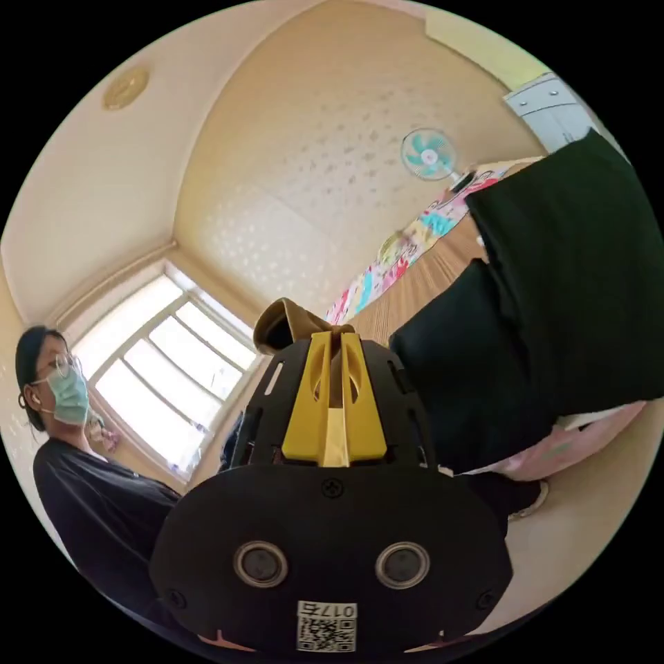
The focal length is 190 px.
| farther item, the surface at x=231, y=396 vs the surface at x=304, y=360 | The surface at x=231, y=396. |
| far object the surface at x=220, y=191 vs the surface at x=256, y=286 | The surface at x=256, y=286. |
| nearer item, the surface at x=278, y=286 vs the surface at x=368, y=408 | The surface at x=368, y=408. |
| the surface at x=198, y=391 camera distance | 1.76 m. |
